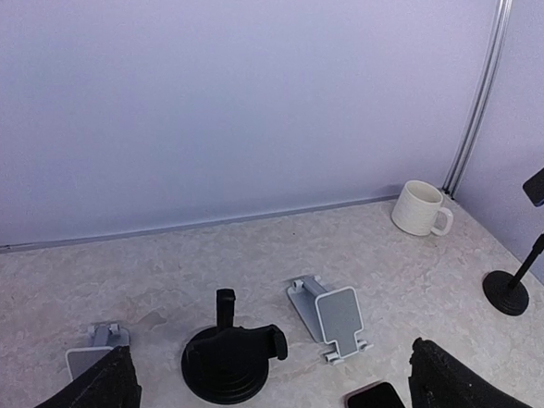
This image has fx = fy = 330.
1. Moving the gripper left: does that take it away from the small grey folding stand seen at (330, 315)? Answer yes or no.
Yes
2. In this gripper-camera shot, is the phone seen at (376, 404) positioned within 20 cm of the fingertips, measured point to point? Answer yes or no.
No
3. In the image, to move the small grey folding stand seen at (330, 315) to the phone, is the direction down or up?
Down
